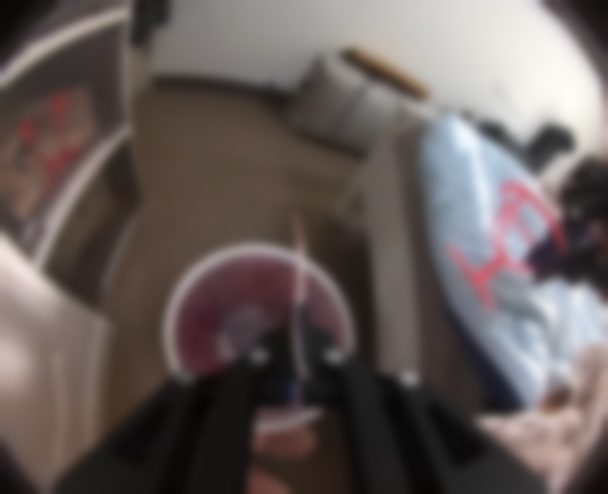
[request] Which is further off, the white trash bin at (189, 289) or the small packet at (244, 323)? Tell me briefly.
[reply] the small packet
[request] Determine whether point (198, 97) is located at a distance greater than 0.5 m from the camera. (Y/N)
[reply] Y
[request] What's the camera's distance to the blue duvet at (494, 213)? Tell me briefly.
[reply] It's 0.263 m away.
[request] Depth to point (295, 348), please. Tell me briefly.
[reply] 0.085 m, roughly.
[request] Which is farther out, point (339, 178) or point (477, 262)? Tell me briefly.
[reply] I think point (339, 178).
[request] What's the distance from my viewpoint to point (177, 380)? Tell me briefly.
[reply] 0.062 m.
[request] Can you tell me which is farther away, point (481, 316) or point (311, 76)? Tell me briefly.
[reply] Looks like point (311, 76).
